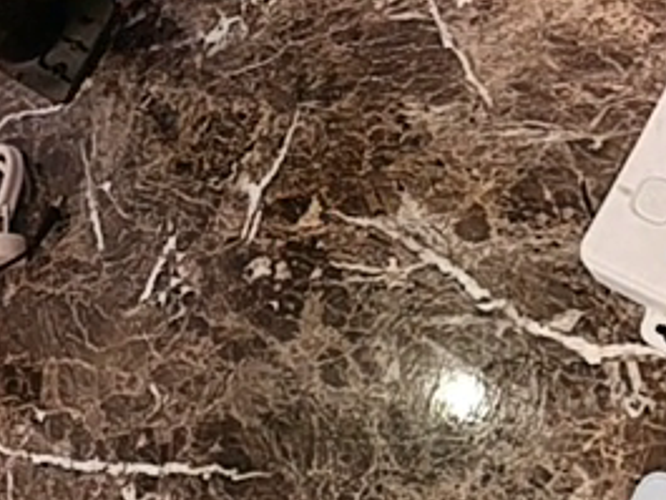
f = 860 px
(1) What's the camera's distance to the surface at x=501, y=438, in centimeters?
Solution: Approximately 31.2 centimetres.
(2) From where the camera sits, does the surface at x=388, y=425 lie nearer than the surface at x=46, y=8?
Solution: Yes.
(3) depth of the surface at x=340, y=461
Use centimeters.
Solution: Approximately 34.7 centimetres.
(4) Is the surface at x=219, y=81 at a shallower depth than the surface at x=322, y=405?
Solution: No.
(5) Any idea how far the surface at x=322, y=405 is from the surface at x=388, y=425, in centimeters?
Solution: Approximately 3.4 centimetres.
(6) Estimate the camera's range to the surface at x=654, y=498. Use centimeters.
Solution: Approximately 24.6 centimetres.
